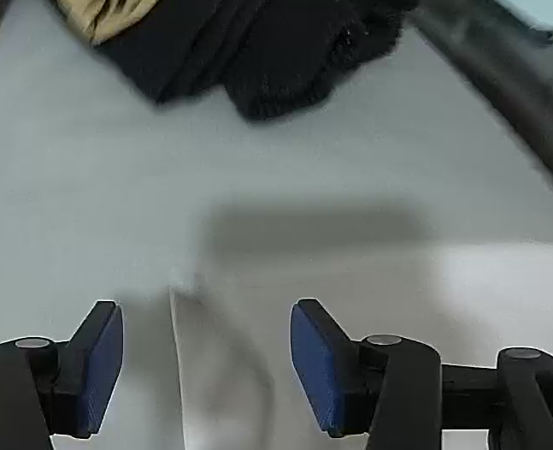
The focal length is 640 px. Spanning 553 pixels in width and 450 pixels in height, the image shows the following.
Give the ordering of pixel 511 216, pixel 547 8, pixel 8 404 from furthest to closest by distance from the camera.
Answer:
pixel 547 8 → pixel 511 216 → pixel 8 404

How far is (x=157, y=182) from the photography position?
0.270 meters

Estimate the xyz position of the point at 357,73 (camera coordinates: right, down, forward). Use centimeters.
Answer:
(4.2, -7.6, 31.6)

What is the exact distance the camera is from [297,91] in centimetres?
29.3

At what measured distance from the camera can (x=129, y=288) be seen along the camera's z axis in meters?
0.242

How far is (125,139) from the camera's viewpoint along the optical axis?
286 millimetres

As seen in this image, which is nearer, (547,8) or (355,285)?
(355,285)

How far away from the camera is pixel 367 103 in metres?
0.301

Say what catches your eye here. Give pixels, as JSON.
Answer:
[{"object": "white cloth", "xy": [237, 417]}]

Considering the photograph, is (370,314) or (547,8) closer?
(370,314)

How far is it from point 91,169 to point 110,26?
7.5 centimetres

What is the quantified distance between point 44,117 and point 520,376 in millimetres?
271

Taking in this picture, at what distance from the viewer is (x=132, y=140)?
285mm

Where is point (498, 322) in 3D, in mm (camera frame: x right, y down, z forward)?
(84, 38, 230)

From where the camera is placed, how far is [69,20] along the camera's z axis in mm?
341

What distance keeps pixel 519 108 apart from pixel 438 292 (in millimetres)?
324

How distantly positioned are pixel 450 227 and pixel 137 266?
128 mm

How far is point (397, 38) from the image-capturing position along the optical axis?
33.8 centimetres
